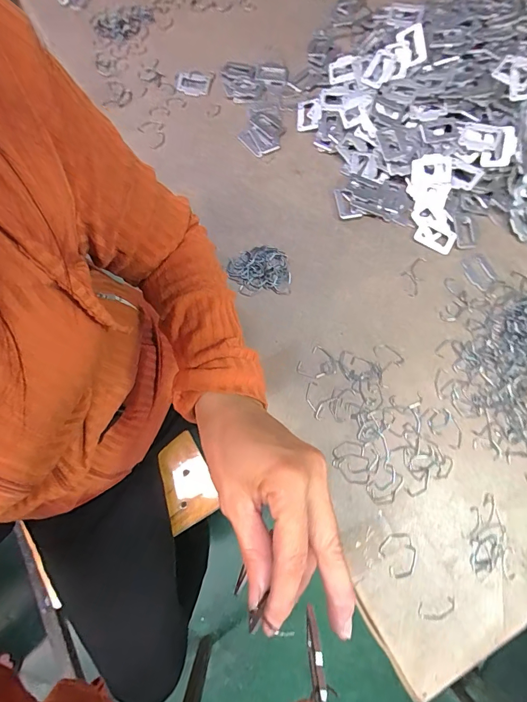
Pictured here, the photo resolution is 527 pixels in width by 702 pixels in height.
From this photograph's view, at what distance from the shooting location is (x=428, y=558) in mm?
425

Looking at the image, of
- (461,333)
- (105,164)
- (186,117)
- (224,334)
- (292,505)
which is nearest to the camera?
(292,505)

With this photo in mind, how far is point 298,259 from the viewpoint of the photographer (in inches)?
20.16

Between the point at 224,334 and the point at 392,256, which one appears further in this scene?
the point at 392,256

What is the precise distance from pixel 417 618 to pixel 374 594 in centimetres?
5.1

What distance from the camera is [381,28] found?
58.3cm

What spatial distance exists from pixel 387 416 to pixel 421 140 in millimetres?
405

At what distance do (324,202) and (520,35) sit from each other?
40.6cm

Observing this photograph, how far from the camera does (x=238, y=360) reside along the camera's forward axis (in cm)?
25.3

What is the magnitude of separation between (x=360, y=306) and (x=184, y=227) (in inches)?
10.80

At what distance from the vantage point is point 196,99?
582 mm

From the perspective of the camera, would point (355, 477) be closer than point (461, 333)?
Yes

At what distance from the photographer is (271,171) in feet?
1.804

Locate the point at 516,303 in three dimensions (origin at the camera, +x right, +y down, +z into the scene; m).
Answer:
(0.350, -0.066, 0.501)

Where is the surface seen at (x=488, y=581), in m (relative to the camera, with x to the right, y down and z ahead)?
(0.260, 0.267, 0.418)

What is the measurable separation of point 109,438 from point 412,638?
400mm

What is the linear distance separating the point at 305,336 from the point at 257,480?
30.9 centimetres

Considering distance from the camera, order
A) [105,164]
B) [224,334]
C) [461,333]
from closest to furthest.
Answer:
[105,164], [224,334], [461,333]

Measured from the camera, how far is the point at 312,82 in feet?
1.938

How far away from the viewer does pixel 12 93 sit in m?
0.161

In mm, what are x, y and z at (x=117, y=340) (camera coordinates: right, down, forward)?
(-128, -9, 317)

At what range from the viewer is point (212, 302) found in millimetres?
293

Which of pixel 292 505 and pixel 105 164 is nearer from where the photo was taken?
pixel 292 505
